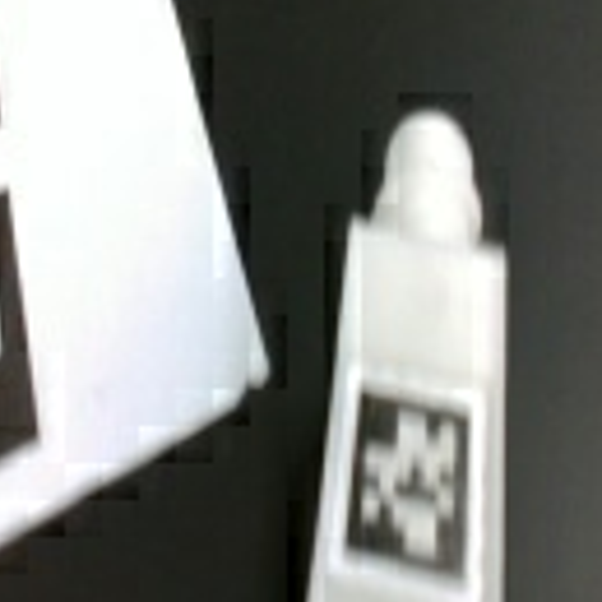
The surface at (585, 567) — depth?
Its depth is about 5.8 inches.

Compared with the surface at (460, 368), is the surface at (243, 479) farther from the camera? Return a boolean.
True

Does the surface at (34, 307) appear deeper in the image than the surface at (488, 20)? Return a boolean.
False

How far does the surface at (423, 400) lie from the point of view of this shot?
Estimated at 5.1 inches.

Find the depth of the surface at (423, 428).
Maybe 5.0 inches.

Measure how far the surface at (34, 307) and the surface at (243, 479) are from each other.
approx 2.3 inches

